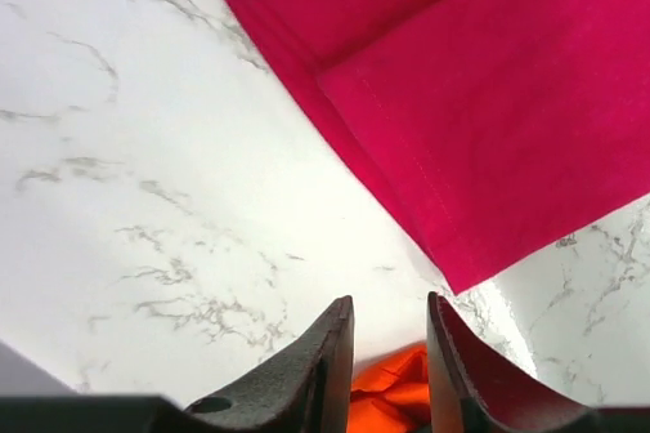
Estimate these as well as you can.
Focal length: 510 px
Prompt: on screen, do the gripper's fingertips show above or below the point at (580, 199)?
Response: The gripper's fingertips appear below the point at (580, 199) in the photo.

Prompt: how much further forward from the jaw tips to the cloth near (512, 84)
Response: I'd say 4.0 inches.

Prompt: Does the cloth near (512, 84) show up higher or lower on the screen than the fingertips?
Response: The cloth near (512, 84) is higher in the picture.

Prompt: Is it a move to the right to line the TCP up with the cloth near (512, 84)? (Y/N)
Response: Y

